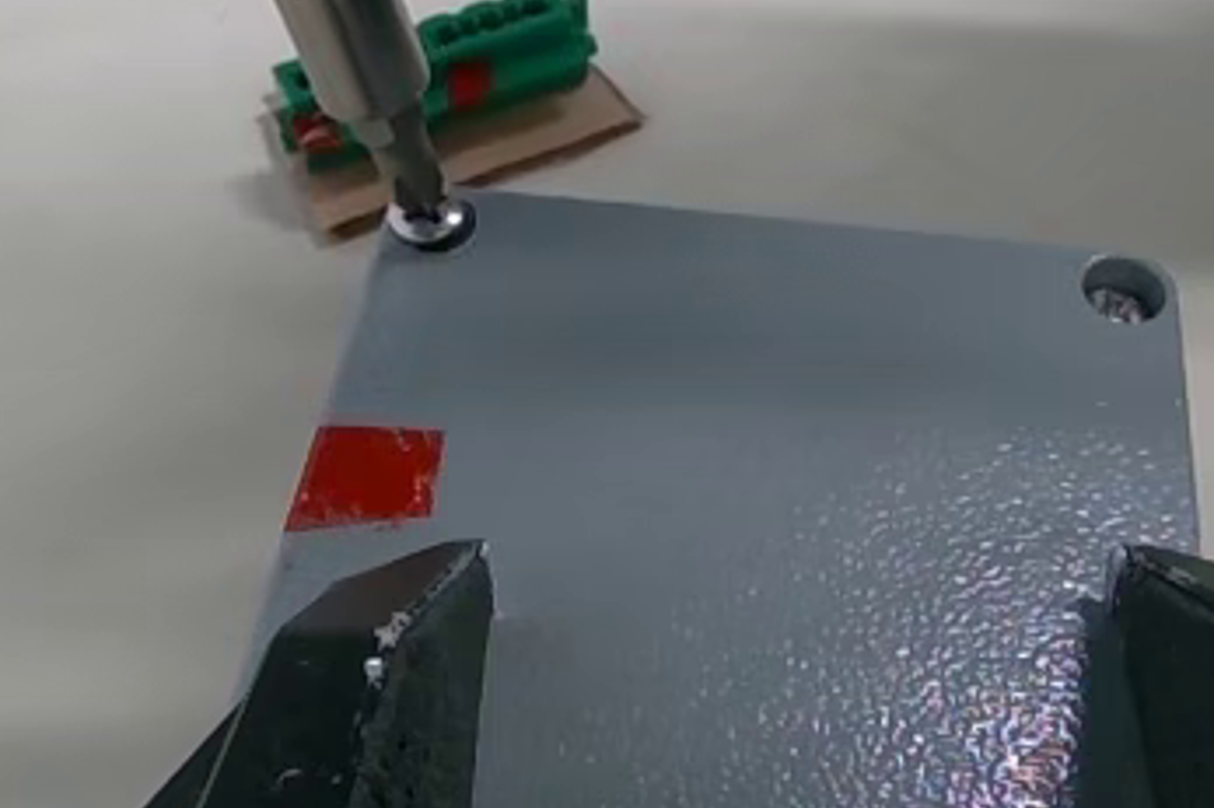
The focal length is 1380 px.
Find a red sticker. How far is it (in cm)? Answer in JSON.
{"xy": [372, 473], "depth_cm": 11.1}
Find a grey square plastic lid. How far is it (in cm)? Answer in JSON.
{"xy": [799, 484], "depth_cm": 10.9}
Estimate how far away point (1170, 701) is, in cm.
8.6
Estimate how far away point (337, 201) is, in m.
0.21
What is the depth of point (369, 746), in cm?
6.7
